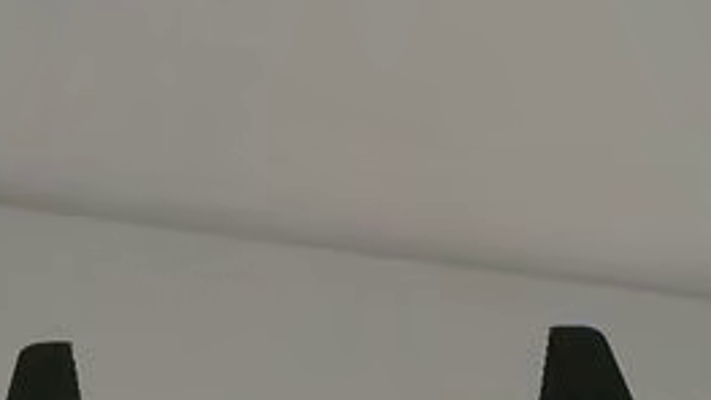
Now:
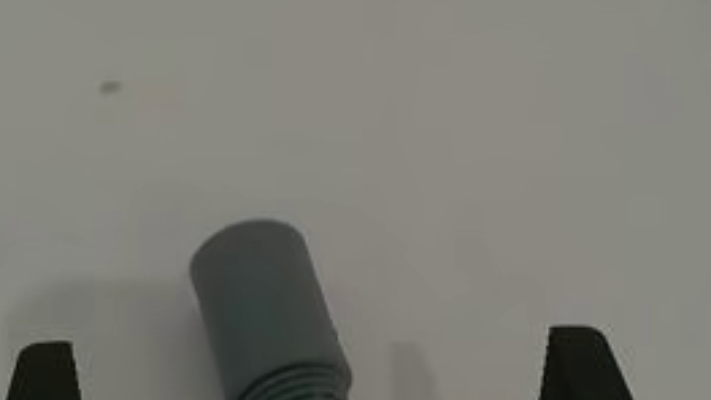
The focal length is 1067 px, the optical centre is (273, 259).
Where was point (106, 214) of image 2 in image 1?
out of view
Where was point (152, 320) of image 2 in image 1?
out of view
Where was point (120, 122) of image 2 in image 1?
out of view
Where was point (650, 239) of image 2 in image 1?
out of view
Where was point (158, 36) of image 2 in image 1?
out of view
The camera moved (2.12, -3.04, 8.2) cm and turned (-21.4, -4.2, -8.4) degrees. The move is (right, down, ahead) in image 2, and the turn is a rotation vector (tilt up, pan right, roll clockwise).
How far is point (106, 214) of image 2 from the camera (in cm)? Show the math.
Same point in image 1: out of view, so can't triangulate
Estimated depth: about 25.8 cm
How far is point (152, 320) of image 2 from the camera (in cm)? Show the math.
Same point in image 1: out of view, so can't triangulate
Estimated depth: about 24.2 cm
